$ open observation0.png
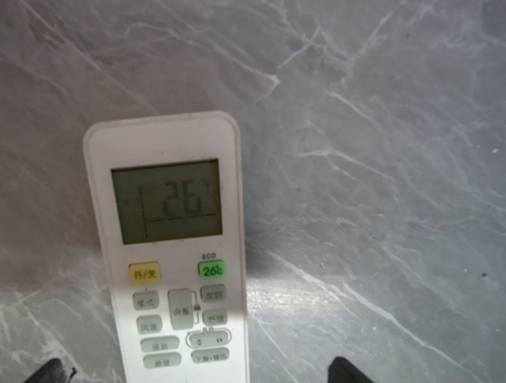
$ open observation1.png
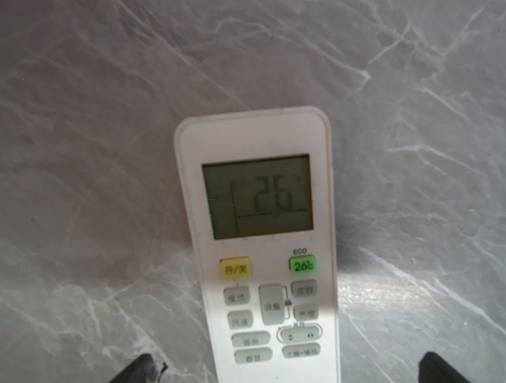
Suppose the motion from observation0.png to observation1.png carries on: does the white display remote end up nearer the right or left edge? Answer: right
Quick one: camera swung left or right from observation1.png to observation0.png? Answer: right
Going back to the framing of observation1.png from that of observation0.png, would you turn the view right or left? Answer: left
